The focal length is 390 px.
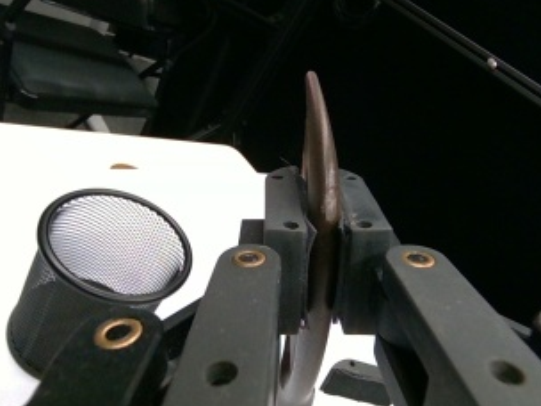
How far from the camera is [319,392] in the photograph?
0.360 m

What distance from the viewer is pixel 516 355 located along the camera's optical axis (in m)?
0.052

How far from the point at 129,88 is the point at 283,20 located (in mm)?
569

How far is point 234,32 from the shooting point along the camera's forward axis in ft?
4.335

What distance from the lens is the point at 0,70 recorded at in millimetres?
856

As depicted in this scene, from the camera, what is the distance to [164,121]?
1.484m

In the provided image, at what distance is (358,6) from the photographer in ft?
4.024

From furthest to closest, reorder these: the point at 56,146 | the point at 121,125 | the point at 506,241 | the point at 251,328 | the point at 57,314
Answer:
1. the point at 121,125
2. the point at 506,241
3. the point at 56,146
4. the point at 57,314
5. the point at 251,328

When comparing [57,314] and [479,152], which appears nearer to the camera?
[57,314]

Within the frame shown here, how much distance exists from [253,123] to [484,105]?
81.3 cm

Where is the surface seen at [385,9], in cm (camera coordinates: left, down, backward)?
(-35.4, -59.5, -116.8)

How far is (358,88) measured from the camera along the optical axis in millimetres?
1246

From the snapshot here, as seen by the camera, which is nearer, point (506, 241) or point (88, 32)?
point (506, 241)

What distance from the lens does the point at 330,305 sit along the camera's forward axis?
94 mm

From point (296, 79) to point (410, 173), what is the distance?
537 mm

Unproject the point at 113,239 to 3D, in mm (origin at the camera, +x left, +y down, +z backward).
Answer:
(108, 25, -271)

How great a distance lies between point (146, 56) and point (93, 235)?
6.669ft

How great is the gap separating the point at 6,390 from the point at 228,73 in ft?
4.340

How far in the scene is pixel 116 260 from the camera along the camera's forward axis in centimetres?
27.7

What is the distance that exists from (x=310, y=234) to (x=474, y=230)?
1.109 meters

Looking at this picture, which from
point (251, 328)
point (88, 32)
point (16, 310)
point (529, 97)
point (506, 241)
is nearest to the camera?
point (251, 328)

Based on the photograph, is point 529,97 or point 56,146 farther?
point 529,97

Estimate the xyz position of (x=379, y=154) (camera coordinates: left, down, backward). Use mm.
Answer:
(-349, -156, -1215)
